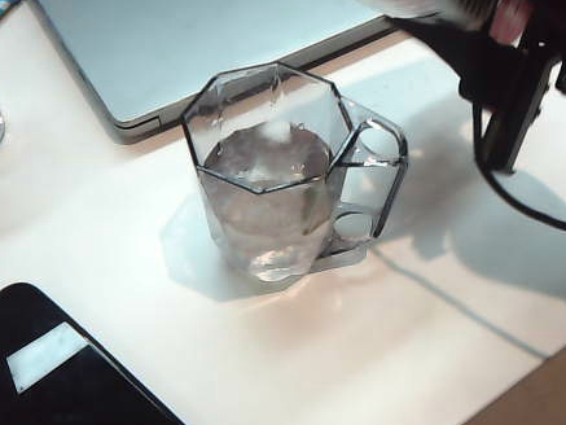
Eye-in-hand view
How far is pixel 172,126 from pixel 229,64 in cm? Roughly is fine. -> 6 cm
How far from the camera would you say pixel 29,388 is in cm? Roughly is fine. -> 30 cm
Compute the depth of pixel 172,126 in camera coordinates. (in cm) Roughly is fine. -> 41 cm
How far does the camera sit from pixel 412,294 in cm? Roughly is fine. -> 34 cm
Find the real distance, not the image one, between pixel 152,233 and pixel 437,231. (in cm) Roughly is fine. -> 17 cm
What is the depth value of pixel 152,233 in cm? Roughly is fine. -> 36 cm
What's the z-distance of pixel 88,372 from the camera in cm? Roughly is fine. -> 30 cm
